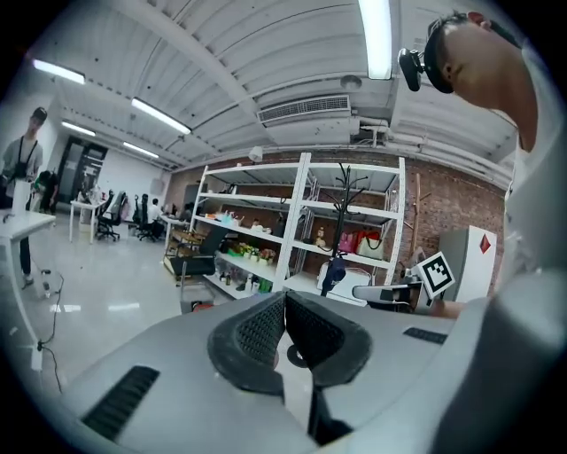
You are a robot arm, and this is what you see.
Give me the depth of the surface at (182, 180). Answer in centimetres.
420.7 centimetres

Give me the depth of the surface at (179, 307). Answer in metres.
1.187 metres

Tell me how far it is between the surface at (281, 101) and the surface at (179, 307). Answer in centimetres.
309.1 centimetres

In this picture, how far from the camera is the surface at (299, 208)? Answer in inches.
54.4 inches

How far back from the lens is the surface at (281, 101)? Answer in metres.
1.582 metres

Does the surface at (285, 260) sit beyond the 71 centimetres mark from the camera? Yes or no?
Yes

